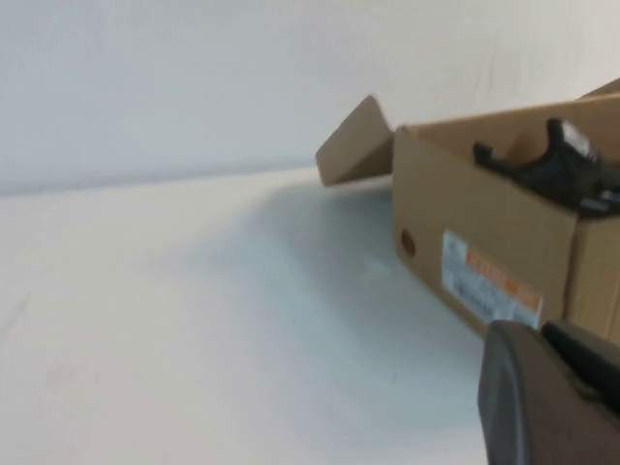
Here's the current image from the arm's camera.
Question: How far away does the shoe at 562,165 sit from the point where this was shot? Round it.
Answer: Roughly 48 cm

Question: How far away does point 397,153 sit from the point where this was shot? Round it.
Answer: Roughly 48 cm

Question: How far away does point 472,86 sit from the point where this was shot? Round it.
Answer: Roughly 76 cm

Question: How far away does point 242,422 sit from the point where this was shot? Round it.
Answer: Roughly 37 cm

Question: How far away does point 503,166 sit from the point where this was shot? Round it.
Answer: Roughly 48 cm

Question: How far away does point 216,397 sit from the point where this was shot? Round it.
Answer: Roughly 39 cm

